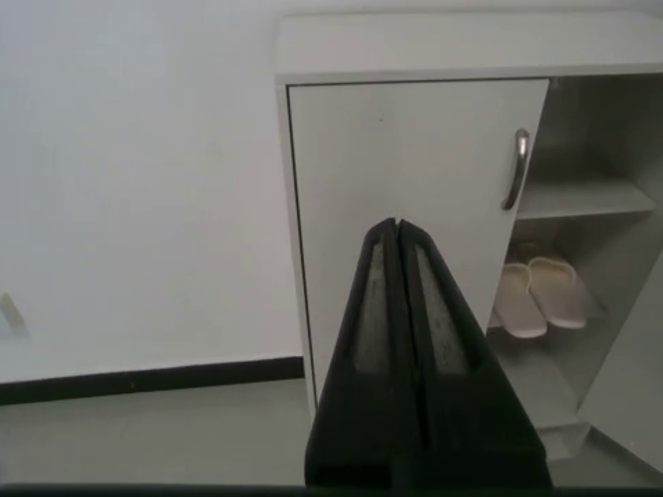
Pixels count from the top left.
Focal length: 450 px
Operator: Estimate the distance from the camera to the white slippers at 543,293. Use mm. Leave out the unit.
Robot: 724
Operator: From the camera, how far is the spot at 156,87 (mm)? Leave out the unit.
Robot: 644
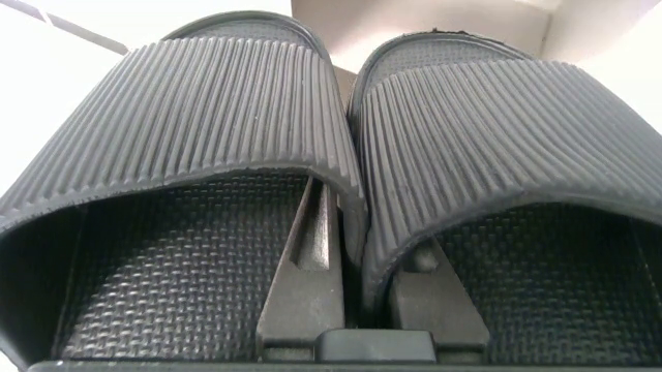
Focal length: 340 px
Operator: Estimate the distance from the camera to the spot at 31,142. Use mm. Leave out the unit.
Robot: 1062
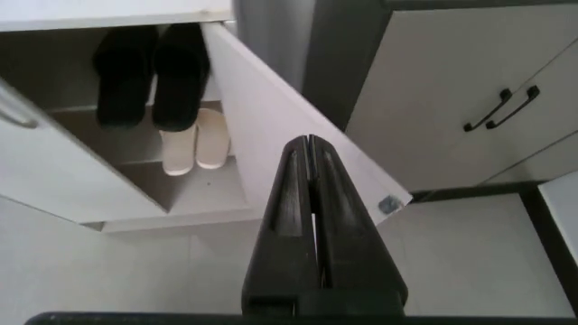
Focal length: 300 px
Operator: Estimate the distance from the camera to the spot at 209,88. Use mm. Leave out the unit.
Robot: 548
